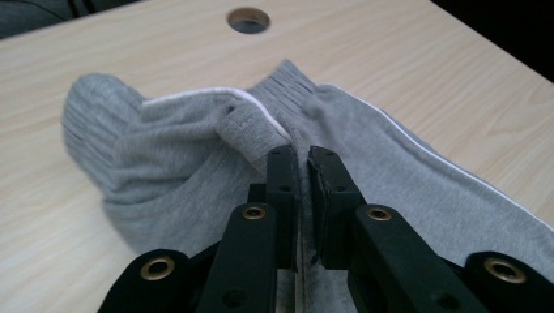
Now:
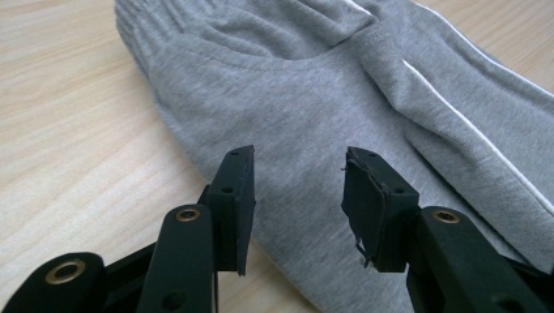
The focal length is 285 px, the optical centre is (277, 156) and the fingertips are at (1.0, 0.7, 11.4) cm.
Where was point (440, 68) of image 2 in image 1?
[380, 157]
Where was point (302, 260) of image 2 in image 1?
out of view
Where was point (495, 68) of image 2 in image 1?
[427, 155]
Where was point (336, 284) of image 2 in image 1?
out of view
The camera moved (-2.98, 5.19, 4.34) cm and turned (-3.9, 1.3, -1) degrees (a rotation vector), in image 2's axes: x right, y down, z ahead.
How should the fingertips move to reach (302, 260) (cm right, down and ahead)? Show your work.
Same point in image 1: out of view, so can't triangulate
Depth by eye ≈ 10.9 cm
Right of the camera = (x - centre x) · depth / focal length = (302 - 277) · 10.9 / 285 = 1.0 cm
Down from the camera = (y - centre y) · depth / focal length = (260 - 156) · 10.9 / 285 = 4.0 cm
Offset = (right, down, depth) - fingertips = (1.0, 4.0, 10.9) - (1.0, 0.7, 11.4) = (0.0, 3.3, -0.5) cm
Would the fingertips close on that exact spot? no
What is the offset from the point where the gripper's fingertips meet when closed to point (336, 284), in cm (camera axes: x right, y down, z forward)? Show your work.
Same point in image 1: out of view, so can't triangulate
Depth by eye ≈ 10.6 cm
Right of the camera = (x - centre x) · depth / focal length = (336 - 277) · 10.6 / 285 = 2.2 cm
Down from the camera = (y - centre y) · depth / focal length = (284 - 156) · 10.6 / 285 = 4.8 cm
Offset = (right, down, depth) - fingertips = (2.2, 4.8, 10.6) - (1.0, 0.7, 11.4) = (1.2, 4.1, -0.8) cm
Would the fingertips close on that exact spot? no
